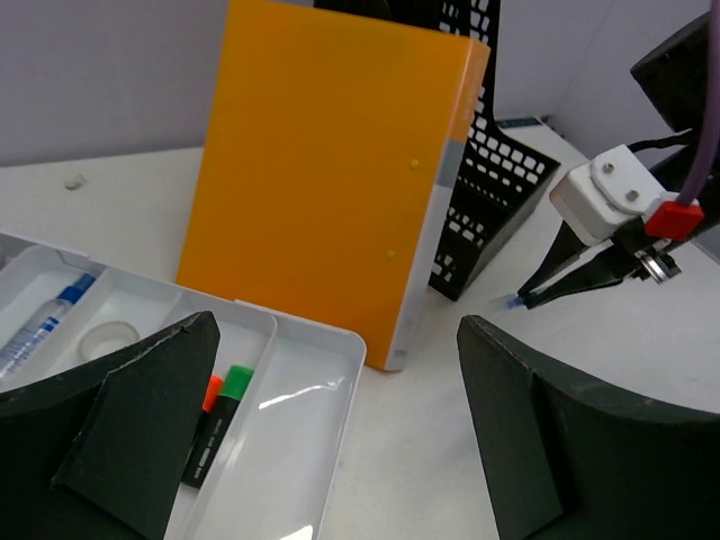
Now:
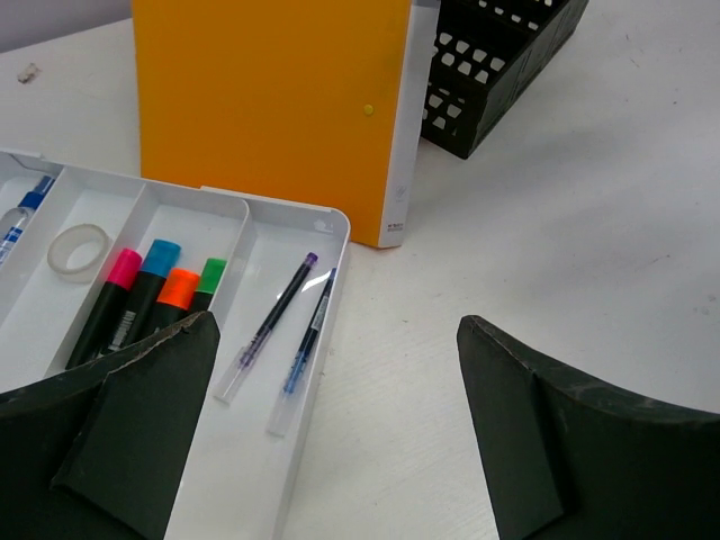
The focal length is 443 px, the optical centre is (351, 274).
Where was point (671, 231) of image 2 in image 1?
[621, 377]
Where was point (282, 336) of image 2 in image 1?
[298, 446]
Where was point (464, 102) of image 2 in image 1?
[456, 255]
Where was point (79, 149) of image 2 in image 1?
[114, 252]
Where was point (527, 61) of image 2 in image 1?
[505, 231]
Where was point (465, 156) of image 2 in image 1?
[455, 299]
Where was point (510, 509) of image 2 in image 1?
on the gripper
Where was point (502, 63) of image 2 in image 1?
[482, 228]
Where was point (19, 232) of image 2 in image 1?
[56, 322]
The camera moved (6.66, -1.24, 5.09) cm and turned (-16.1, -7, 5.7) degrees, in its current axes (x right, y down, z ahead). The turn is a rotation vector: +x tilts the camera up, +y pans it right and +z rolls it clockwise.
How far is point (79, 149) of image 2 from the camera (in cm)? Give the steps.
Same point in image 1: (114, 252)
Lens distortion: small
Without the rotation = (114, 252) rotated by (16.1, 7, -5.7) degrees = (164, 149)
Shift in x = 164 − 79 = 85 px
Pixels from centre = 164 − 351 = -187 px
Depth = (focal length × move right − pixels from centre × move ahead) / shift = (443 × 6.66 − (-187) × 5.09) / 85 = (2950.38 − (-951.83)) / 85 = 3902.21 / 85 = 45.9 cm
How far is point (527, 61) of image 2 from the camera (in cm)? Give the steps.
Same point in image 1: (505, 231)
Lens distortion: small
Without the rotation = (505, 231) rotated by (16.1, 7, -5.7) degrees = (572, 71)
Shift in x = 572 − 527 = 45 px
Pixels from centre = 572 − 351 = 221 px
Depth = (focal length × move right − pixels from centre × move ahead) / shift = (443 × 6.66 − 221 × 5.09) / 45 = (2950.38 − 1124.89) / 45 = 1825.49 / 45 = 40.6 cm
